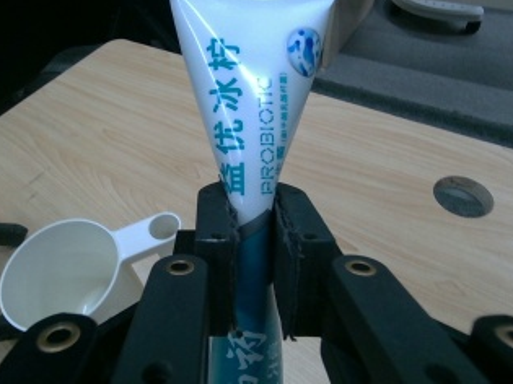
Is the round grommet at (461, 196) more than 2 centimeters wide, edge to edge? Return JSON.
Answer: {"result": true}
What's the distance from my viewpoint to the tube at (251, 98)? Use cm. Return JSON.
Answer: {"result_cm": 8.0}
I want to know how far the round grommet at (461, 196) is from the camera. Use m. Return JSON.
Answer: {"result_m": 0.326}
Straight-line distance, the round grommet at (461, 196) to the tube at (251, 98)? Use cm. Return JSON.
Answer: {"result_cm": 33.0}
